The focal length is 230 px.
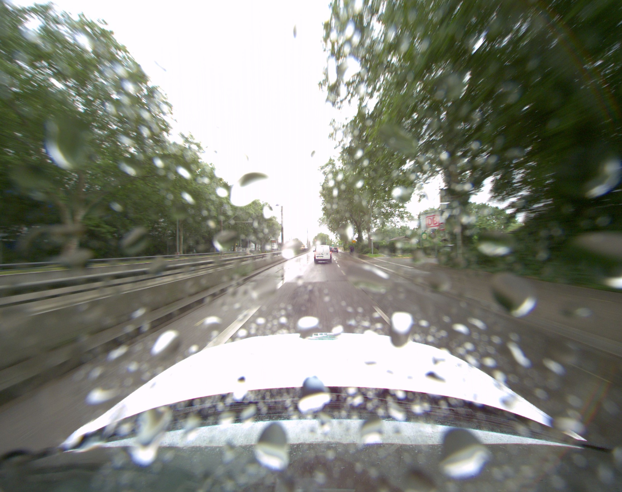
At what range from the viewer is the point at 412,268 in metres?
15.4

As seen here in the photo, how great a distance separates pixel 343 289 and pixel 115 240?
45.7 metres

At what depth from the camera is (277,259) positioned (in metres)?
23.9

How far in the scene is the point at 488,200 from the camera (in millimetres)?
9529

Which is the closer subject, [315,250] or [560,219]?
[560,219]

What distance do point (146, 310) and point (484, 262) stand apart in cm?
1488

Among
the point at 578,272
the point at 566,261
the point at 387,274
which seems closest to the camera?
the point at 578,272

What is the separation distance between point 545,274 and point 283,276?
10.9 m

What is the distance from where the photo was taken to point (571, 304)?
5465 millimetres

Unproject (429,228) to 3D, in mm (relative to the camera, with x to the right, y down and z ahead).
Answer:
(14932, -2129, 30447)

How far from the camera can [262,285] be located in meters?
9.33

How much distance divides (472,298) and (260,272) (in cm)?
1056

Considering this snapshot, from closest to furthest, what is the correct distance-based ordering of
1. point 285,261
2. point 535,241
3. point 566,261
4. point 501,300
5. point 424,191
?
point 501,300 < point 566,261 < point 535,241 < point 285,261 < point 424,191

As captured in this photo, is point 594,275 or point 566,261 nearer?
point 594,275

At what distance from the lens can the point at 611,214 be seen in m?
7.22

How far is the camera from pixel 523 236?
10268mm

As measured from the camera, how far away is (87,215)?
27424mm

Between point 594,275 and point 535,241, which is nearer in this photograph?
point 594,275

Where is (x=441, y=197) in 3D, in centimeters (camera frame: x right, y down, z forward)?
(801, -297, 1482)

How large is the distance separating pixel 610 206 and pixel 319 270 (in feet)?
57.3

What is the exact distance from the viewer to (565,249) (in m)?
8.51

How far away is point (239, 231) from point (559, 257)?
212 ft

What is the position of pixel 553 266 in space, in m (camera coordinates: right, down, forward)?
(9.00, 0.81, 8.79)
